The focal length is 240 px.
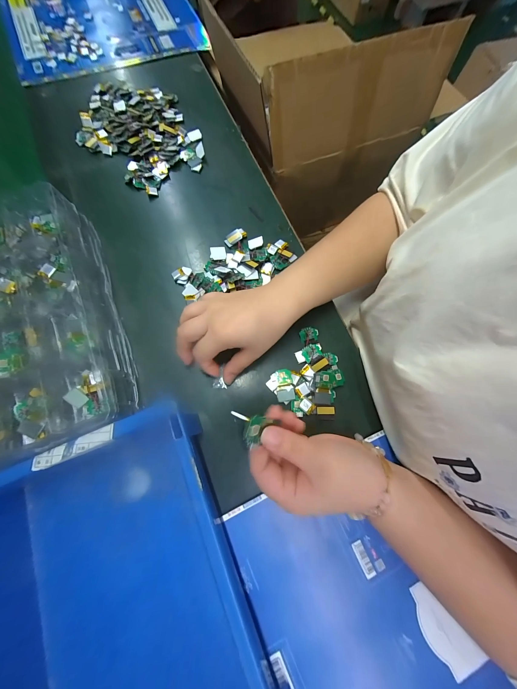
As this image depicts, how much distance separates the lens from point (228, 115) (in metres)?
0.46

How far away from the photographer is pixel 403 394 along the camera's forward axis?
0.22 m

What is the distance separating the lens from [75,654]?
0.22 metres

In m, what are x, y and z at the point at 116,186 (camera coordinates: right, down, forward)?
(-0.232, -0.259, 0.391)

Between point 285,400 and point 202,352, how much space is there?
0.372 feet

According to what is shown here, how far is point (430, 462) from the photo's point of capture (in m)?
0.20

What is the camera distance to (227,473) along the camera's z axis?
292 millimetres

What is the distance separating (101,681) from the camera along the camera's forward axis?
21.2cm

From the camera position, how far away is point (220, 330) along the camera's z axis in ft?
0.82

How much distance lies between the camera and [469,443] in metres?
0.16

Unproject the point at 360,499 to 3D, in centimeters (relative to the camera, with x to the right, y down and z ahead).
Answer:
(8.4, 12.8, 19.6)

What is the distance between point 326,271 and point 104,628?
1.387 ft

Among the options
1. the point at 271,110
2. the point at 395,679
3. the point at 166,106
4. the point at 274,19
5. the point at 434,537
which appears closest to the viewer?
the point at 434,537

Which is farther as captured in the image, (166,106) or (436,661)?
(166,106)

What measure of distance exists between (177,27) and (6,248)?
25.30 inches

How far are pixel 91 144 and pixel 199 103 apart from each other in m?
0.21

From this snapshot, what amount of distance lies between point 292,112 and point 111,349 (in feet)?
1.60

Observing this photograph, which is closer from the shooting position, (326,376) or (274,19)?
(326,376)

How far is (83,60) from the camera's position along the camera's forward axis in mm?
474

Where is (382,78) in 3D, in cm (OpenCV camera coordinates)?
(21.8, -46.6, 41.8)

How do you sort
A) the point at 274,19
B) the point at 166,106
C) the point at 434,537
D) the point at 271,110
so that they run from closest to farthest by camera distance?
the point at 434,537
the point at 271,110
the point at 166,106
the point at 274,19

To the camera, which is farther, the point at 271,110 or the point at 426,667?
the point at 271,110

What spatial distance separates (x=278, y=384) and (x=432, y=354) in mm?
158
